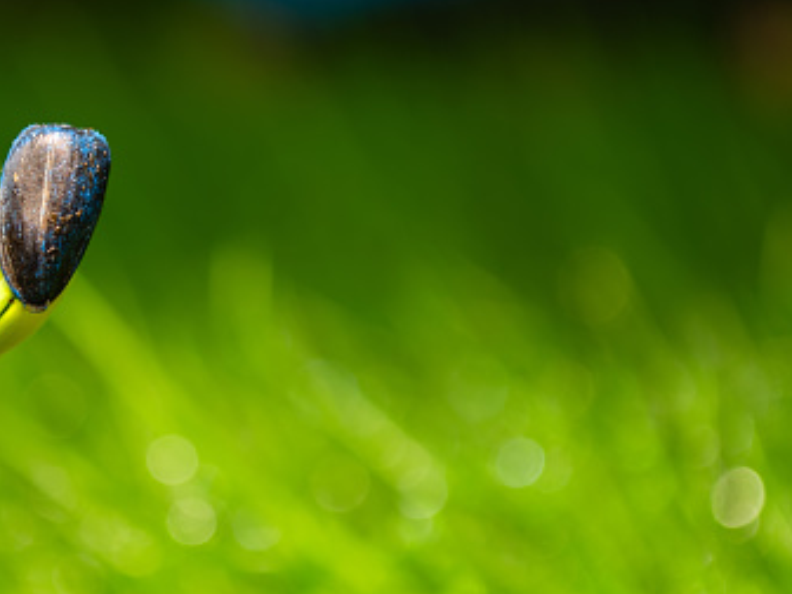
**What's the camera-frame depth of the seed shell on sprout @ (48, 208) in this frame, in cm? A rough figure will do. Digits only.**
11

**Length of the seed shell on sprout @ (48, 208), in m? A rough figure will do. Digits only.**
0.01

